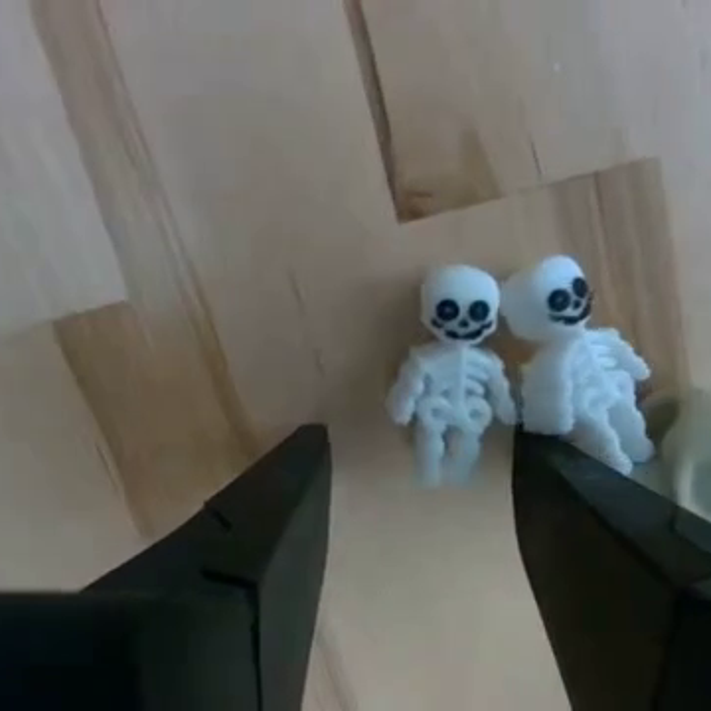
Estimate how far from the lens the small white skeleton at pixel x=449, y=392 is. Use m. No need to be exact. 0.10 m
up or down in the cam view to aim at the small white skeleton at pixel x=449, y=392 Up
